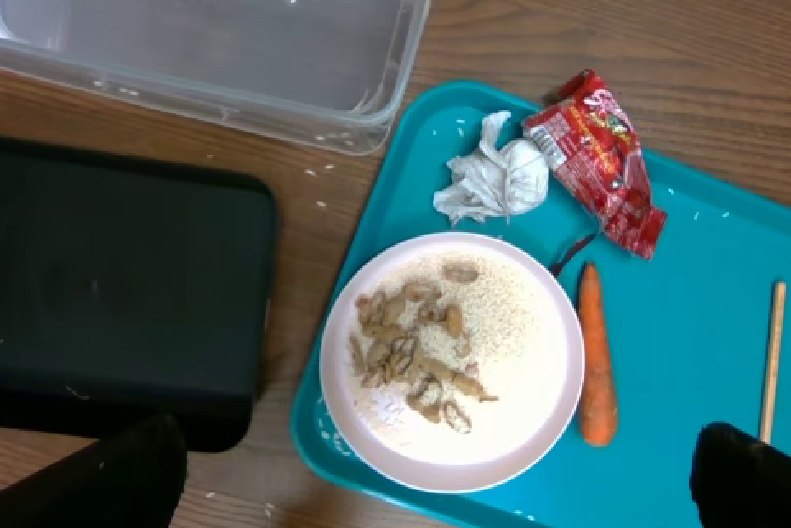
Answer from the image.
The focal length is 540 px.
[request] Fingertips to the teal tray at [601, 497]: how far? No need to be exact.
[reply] 37 centimeters in a straight line.
